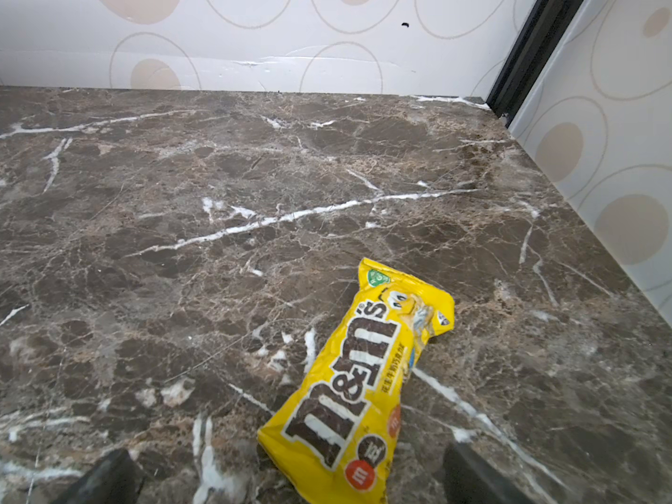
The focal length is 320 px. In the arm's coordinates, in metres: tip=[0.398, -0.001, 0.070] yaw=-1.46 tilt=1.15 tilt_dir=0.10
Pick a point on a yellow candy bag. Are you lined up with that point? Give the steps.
Yellow candy bag: at (357, 393)
Going straight down, the gripper lands at: (285, 494)
Offset right in the image ≈ 0.032 m
Offset up in the image ≈ 0.034 m
Image right, in the arm's axes = (cos(yaw), sin(yaw)) = (cos(-1.46), sin(-1.46)) = (0.111, -0.994)
Image up, in the arm's axes = (-sin(yaw), cos(yaw)) = (0.994, 0.111)
Move = offset right × image right + offset up × image up = 0.032 × (0.111, -0.994) + 0.034 × (0.994, 0.111) = (0.037, -0.028) m
New position = tip + move = (0.398, -0.001) + (0.037, -0.028) = (0.435, -0.029) m
Distance to move = √(0.037² + (-0.028)²) = 0.046 m
Lined up (within 0.02 m)? 0.046 ≥ 0.02, so no
